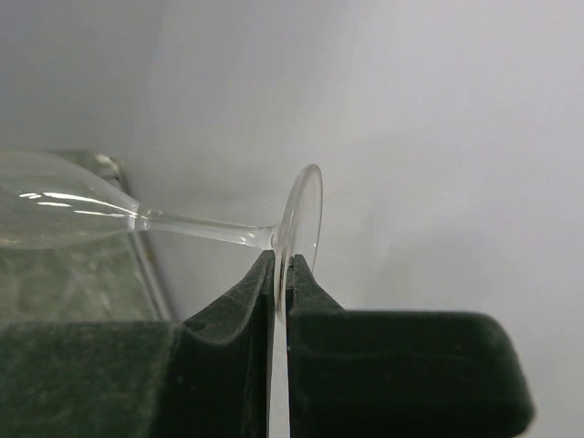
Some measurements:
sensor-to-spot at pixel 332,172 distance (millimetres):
318
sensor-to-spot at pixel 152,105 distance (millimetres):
575
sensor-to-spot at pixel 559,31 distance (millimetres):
188
